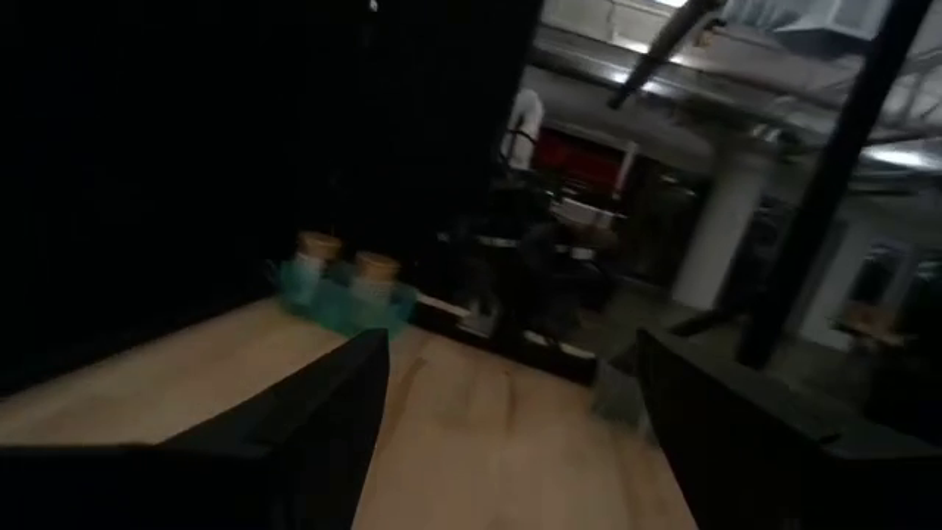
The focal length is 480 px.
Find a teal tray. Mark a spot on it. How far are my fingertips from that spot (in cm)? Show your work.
Where the fingertips would meet: pixel (518, 352), depth ≈ 11.0 cm
Teal tray: pixel (318, 299), depth ≈ 67.3 cm
Forward = object depth - fingertip depth = 67.3 - 11.0 = 56.3 cm
Right of the fingertips ≈ -23.0 cm
Down from the fingertips ≈ 2.4 cm
Distance = √(forward² + right² + down²) = √(56.3² + (-23.0)² + 2.4²) = 60.9 cm
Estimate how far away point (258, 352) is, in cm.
53.6
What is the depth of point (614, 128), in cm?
456.0
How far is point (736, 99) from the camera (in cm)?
432.1
